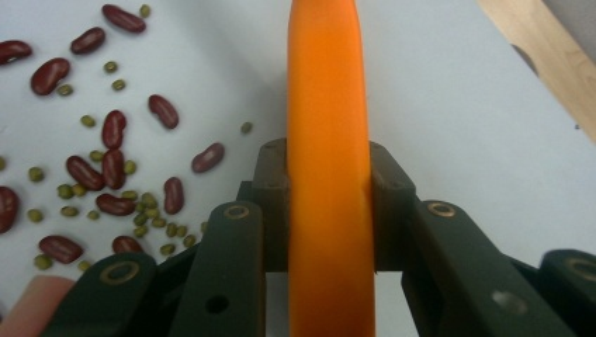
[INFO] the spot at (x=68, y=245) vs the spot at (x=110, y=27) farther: the spot at (x=110, y=27)
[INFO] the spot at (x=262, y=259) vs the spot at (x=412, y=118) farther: the spot at (x=412, y=118)
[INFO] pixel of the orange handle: (x=328, y=174)
